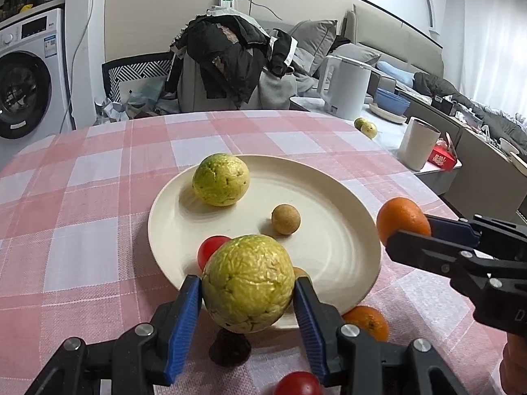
If you're looking at the orange @ <400, 214> in the image and want to look at the red tomato @ <298, 392> next, which way do you shift your gaze, left or right?
left
After turning the picture upside down, would the orange @ <400, 214> end up nearer the bottom edge than the red tomato @ <298, 392>?
yes
If this photo were rotated 180 degrees, would the orange @ <400, 214> end up right of centre?
no
